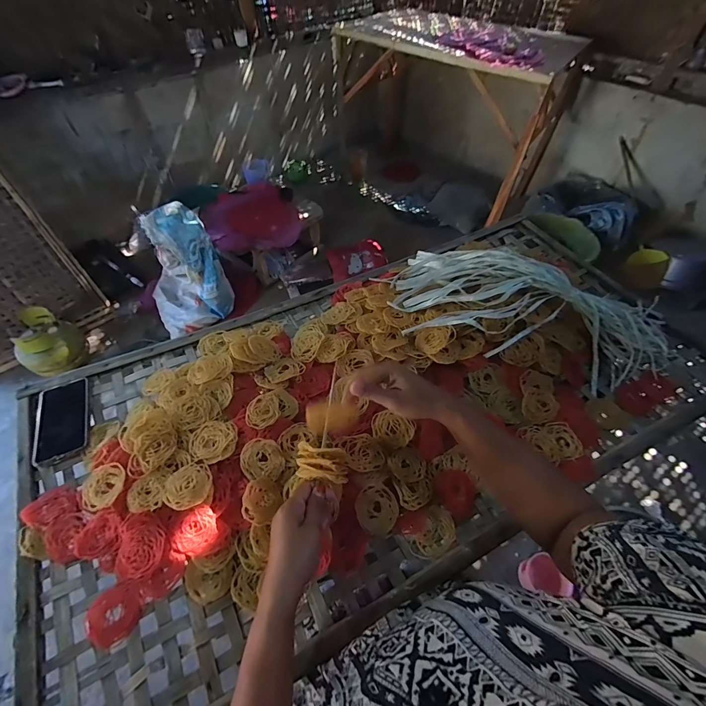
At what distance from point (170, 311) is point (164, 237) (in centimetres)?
48.2

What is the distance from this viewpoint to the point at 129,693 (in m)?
0.401

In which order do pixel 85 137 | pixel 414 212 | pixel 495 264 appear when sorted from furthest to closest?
pixel 414 212 → pixel 85 137 → pixel 495 264

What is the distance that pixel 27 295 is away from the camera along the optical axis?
1752 millimetres

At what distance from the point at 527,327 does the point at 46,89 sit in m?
2.616

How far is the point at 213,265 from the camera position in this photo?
1.681m

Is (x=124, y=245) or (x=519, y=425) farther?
(x=124, y=245)

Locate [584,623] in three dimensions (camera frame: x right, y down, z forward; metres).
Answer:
(0.165, 0.192, 0.249)

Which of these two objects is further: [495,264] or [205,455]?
[495,264]

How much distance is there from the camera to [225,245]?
2069 millimetres

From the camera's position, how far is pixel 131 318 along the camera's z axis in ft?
6.670

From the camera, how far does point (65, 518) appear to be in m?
0.500

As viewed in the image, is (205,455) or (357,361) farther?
(357,361)

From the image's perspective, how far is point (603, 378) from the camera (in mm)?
656

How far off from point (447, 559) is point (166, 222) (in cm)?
158.5

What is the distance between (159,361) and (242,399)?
8.45 inches

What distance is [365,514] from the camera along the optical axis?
49.7cm

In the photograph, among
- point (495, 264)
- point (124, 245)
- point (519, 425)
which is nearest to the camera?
point (519, 425)

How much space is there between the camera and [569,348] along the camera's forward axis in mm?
649

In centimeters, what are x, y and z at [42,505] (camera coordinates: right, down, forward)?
(-45.6, 22.4, 51.5)

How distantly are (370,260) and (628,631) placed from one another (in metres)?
2.012

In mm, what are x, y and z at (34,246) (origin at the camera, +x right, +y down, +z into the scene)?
(-1575, -529, 1732)

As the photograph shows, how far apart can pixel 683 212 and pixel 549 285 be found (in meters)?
2.259
